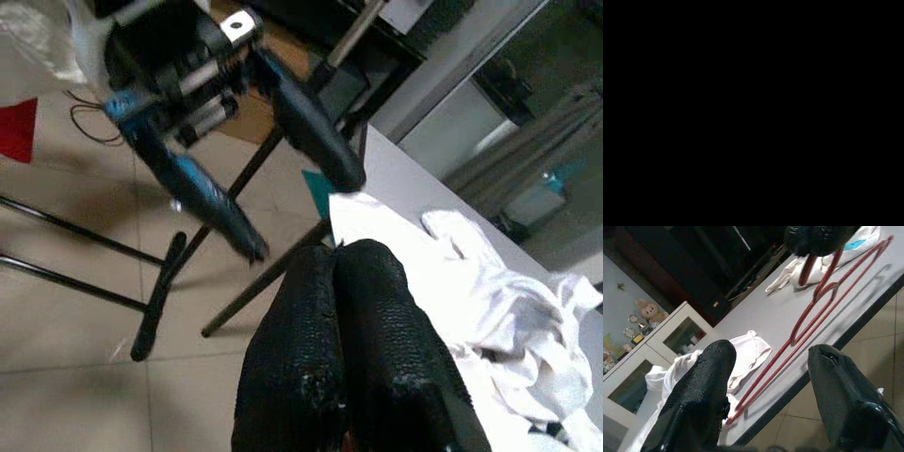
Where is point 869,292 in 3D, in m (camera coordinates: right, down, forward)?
(0.180, -0.073, 0.302)

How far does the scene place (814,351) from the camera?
98 mm

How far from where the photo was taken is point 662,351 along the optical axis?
115.8 cm

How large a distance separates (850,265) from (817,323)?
0.186m

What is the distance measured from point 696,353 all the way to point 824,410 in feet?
1.121

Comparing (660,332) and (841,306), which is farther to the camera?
(660,332)

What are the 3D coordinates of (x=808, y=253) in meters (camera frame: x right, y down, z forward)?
(0.030, -0.047, 0.106)

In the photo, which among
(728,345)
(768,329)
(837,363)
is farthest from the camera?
(768,329)

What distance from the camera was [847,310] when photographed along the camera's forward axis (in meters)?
0.308

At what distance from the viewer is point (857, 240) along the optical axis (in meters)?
0.444

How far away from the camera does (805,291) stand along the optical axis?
19.32 inches

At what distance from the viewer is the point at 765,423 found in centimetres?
27.3

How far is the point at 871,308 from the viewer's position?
0.278 meters

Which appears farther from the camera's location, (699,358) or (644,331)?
(644,331)

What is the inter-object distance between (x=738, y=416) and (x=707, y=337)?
0.635 meters

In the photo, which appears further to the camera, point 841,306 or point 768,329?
point 768,329

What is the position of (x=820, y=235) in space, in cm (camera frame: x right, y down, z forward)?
(3.3, -5.3, 9.6)

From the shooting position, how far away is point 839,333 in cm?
28.0

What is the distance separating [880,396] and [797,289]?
511 millimetres

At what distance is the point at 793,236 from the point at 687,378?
0.089m

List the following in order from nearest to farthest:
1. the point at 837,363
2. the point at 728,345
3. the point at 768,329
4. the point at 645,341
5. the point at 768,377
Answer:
the point at 837,363 → the point at 728,345 → the point at 768,377 → the point at 768,329 → the point at 645,341

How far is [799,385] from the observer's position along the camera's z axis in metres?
0.272

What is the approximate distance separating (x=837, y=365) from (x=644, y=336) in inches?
55.91
